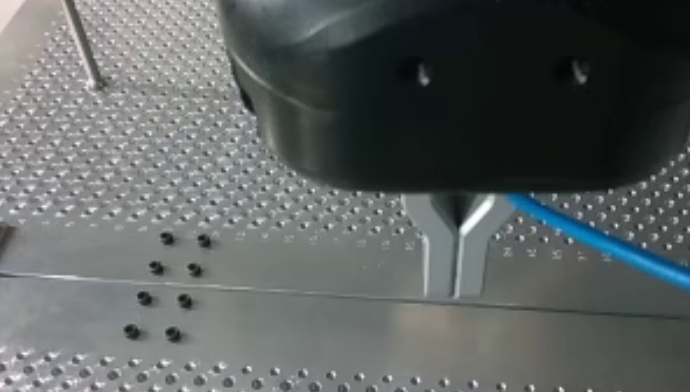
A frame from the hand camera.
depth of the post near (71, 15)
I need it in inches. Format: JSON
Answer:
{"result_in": 26.6}
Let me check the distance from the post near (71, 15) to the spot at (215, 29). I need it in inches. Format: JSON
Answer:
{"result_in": 6.4}
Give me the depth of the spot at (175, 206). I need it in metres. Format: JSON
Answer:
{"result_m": 0.616}
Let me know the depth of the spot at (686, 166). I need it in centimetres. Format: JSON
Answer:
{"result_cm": 62.6}
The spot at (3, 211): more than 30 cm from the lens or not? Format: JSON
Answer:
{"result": true}
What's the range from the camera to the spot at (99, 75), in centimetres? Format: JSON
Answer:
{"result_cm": 73.2}
